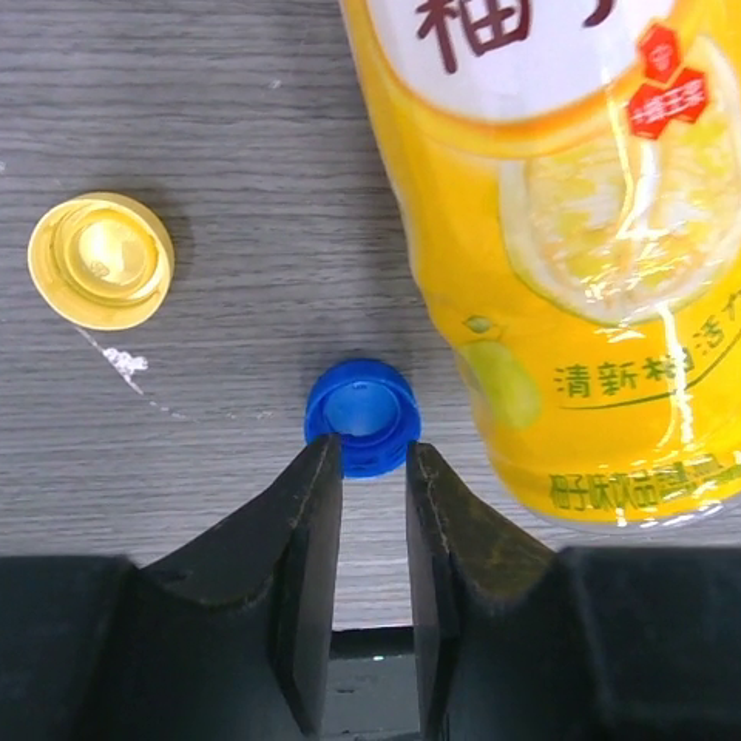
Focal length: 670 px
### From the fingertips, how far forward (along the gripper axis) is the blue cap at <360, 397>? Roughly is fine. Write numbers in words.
one inch

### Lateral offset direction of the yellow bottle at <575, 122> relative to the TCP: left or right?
right

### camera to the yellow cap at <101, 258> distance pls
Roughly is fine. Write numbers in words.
six inches

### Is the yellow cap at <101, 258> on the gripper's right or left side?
left

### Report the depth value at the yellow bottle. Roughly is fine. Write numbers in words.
four inches

